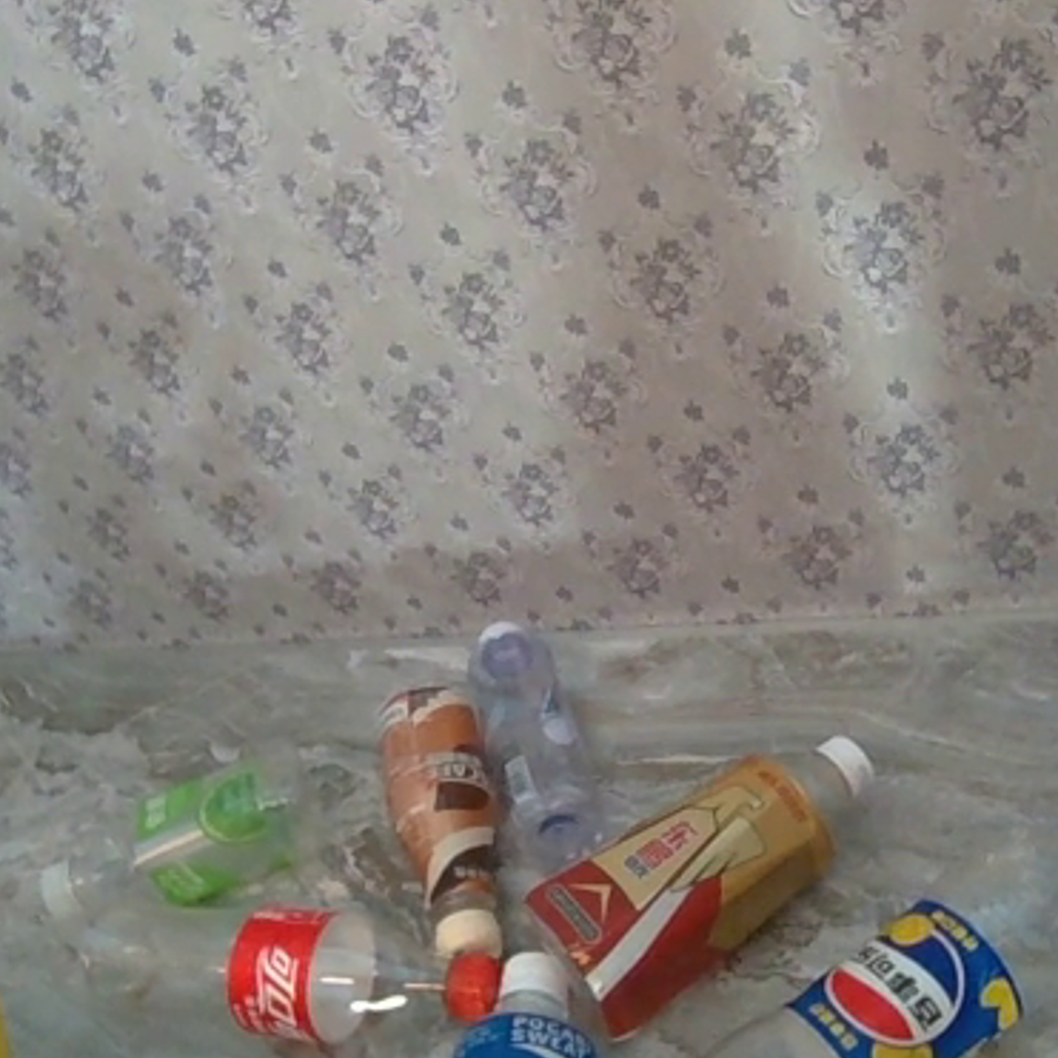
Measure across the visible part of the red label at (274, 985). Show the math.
Physical size ≈ 5.6 cm
Edge pixels: (269, 1033), (284, 911)
Size in pixels = √((284 − 269)² + (1033 − 911)²) = 123 px
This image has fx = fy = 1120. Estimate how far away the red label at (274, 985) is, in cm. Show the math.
Distance = focal length × physical size ÷ size in pixels = 1120 × 5.6 ÷ 123 = 51.0 cm
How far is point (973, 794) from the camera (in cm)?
56.3
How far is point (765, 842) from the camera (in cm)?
50.7
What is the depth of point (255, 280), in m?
0.681
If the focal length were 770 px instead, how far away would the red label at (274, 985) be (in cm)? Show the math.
Distance = focal length × physical size ÷ size in pixels = 770 × 5.6 ÷ 123 = 35.1 cm
